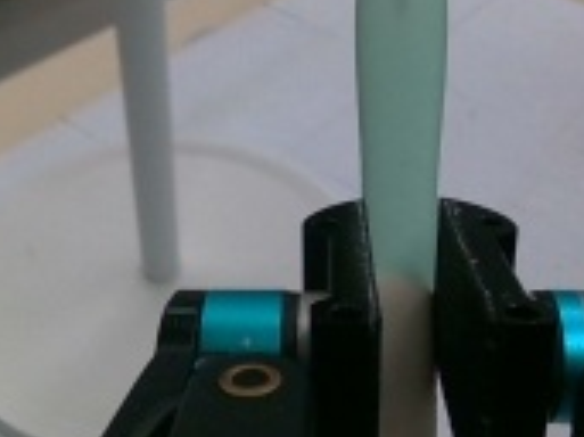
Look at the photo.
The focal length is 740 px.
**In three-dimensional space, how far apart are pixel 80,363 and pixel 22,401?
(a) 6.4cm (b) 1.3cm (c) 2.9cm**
c

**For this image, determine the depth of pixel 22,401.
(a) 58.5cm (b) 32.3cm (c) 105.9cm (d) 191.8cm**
b

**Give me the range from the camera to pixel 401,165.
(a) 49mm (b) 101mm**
b

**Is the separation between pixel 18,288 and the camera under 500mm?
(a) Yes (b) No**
a

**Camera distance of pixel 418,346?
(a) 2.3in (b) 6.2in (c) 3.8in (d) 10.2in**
c

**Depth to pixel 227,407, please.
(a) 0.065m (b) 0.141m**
a

